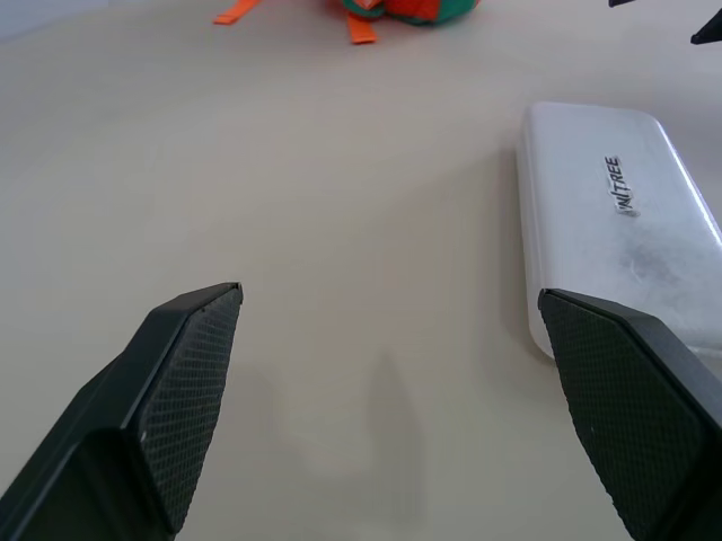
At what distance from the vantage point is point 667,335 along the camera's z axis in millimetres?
70

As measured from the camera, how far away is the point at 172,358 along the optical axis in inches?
2.58

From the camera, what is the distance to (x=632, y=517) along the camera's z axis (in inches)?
2.67

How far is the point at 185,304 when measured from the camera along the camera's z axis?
0.08 meters

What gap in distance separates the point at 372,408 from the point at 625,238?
13.1 cm

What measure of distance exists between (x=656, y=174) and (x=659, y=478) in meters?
0.21

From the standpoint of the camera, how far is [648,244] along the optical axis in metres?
0.19

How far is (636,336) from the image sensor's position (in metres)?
0.07

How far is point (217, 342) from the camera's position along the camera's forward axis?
8.5cm

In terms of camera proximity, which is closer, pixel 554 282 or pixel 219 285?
pixel 219 285

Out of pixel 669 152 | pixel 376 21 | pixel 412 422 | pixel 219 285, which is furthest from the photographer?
pixel 376 21

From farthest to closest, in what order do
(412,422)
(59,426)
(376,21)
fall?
(376,21), (412,422), (59,426)

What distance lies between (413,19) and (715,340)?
38.0 cm

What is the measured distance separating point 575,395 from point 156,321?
79 mm

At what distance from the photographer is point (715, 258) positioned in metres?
0.18

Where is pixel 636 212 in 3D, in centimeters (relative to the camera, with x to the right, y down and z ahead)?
(12.7, -2.8, 20.3)

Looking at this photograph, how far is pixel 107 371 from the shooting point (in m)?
0.06

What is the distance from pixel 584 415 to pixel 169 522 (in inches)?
2.88

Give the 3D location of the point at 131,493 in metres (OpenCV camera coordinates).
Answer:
(-0.031, 0.030, 0.060)

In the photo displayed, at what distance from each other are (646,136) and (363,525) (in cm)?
24.7

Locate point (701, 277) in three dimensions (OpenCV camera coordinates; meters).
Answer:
(0.137, 0.002, 0.177)

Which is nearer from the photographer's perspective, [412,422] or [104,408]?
[104,408]
